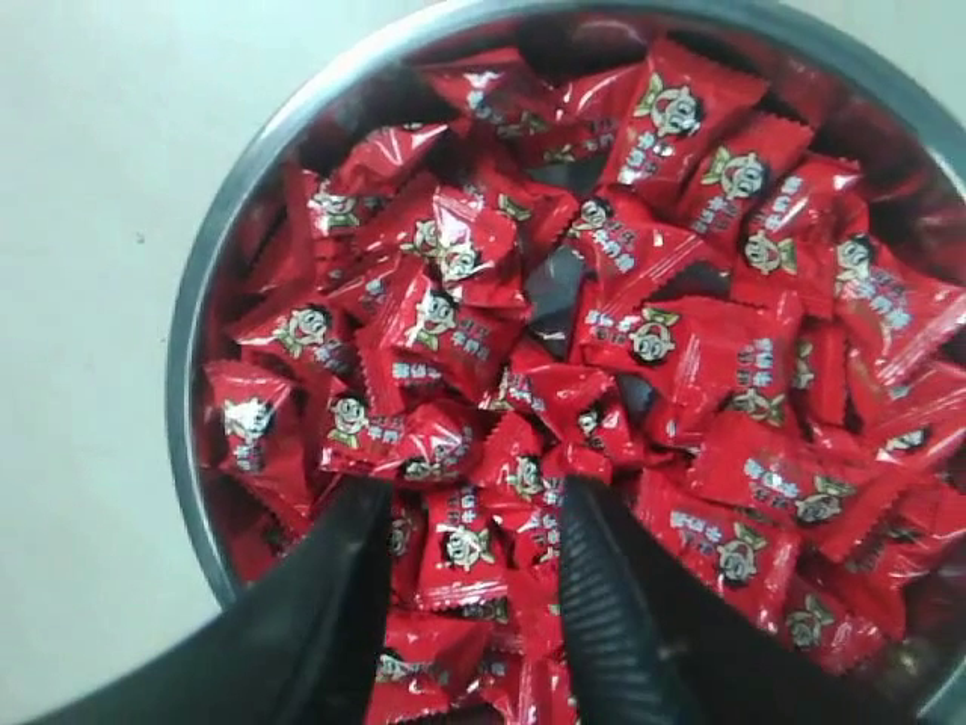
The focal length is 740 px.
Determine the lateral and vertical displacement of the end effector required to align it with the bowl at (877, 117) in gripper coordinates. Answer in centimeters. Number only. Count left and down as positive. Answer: [-9, -6]
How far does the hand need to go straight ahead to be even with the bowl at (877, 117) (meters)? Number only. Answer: 0.07
